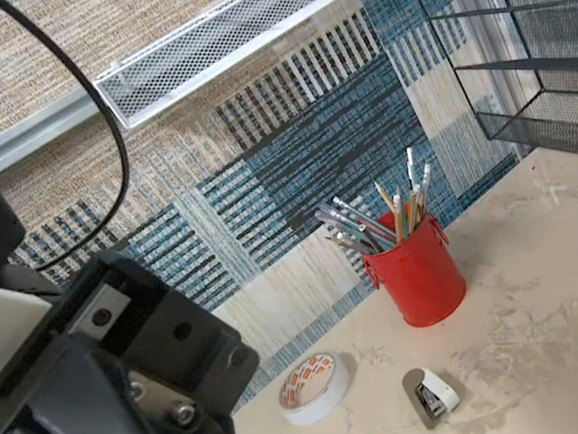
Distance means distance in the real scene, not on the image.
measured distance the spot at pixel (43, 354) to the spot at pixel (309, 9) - 22.5 inches
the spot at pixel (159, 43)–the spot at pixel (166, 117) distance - 3.4 inches
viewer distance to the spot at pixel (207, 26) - 27.0 inches
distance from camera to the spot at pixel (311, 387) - 25.2 inches
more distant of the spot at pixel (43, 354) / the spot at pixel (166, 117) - the spot at pixel (166, 117)
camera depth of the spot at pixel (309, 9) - 26.9 inches
